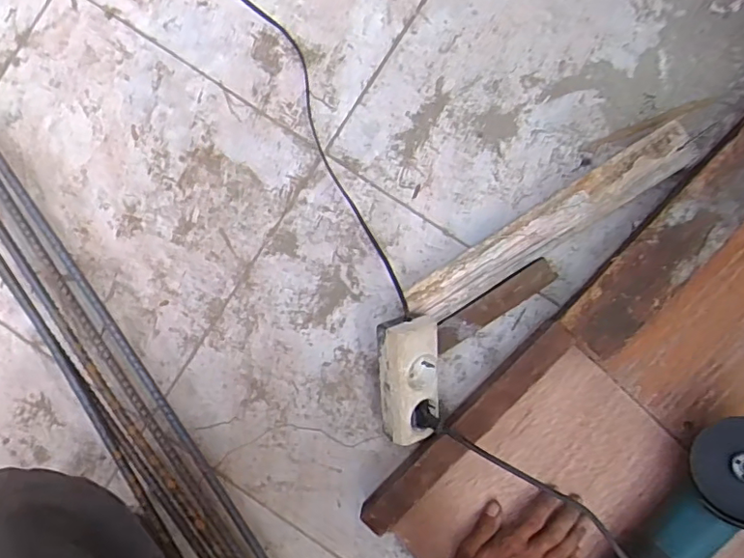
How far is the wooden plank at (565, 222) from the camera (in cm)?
62.9
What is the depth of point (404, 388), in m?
0.574
